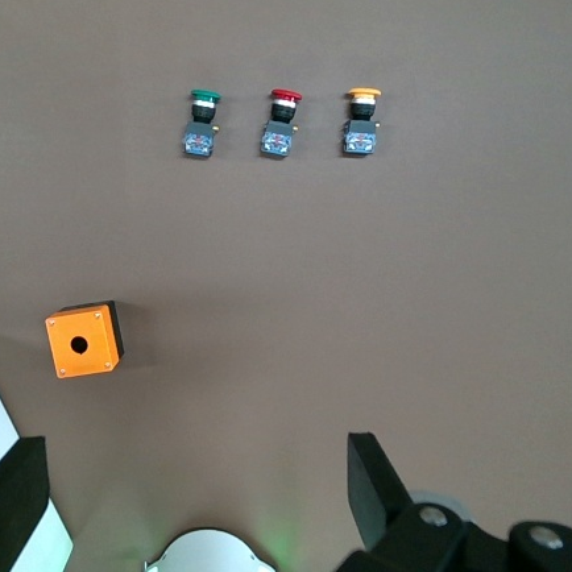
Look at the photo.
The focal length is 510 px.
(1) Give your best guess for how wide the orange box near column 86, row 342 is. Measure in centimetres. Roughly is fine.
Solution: About 8 centimetres, judging by the image.
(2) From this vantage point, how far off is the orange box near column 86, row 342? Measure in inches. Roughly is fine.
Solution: 25 inches, roughly.
